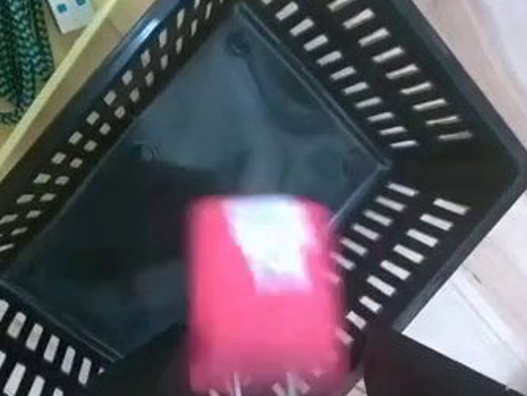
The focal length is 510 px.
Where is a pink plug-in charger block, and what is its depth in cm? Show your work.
Position in the image: (265, 292)
Edges: (265, 196), (268, 388)
Apparent span = √((268 − 265)² + (388 − 196)²) = 192 px
Real span ≈ 3.8 cm
Distance from the camera = focal length × real span / apparent span = 510 × 3.8 / 192 = 10.1 cm
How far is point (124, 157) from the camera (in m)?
0.175
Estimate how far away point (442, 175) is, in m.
0.176
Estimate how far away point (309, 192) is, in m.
0.193
